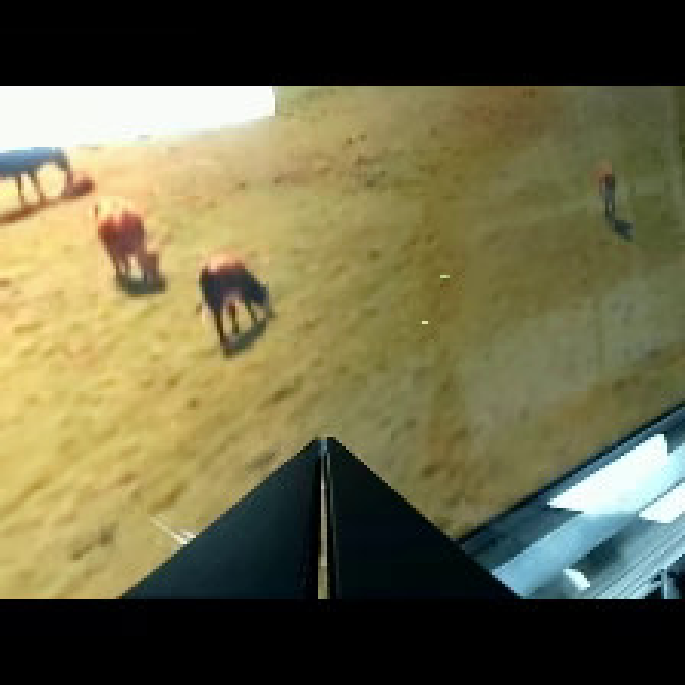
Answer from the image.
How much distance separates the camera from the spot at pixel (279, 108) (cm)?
48.1 centimetres
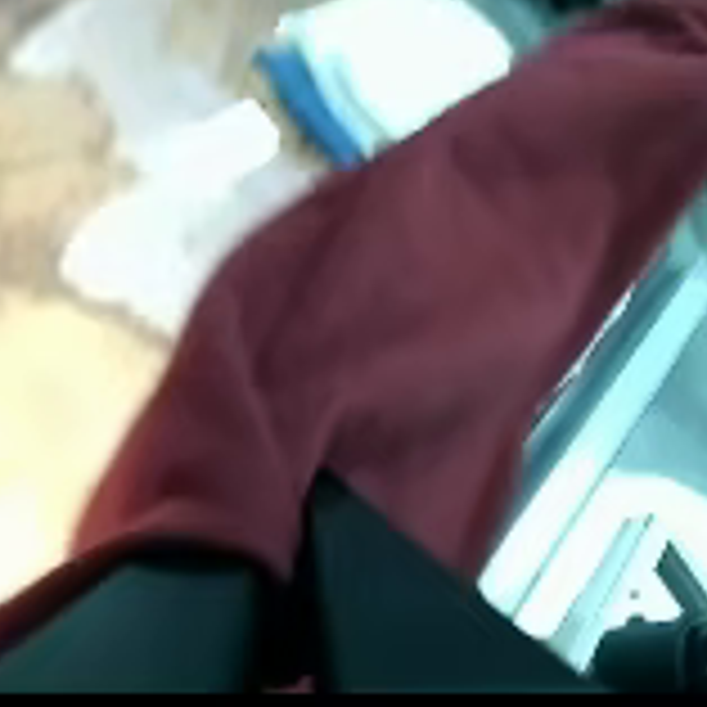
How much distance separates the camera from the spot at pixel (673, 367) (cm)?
105.4 centimetres
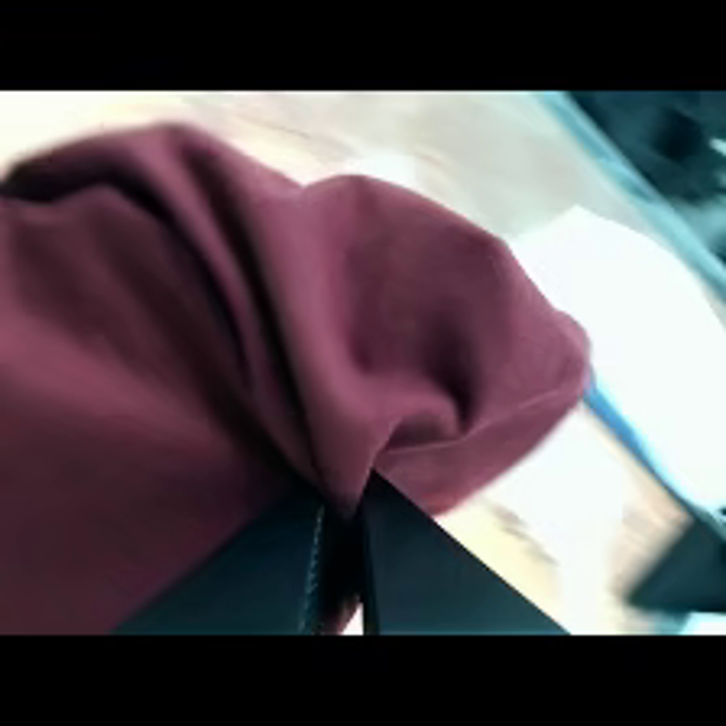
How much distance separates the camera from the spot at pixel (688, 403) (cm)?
85.1 centimetres
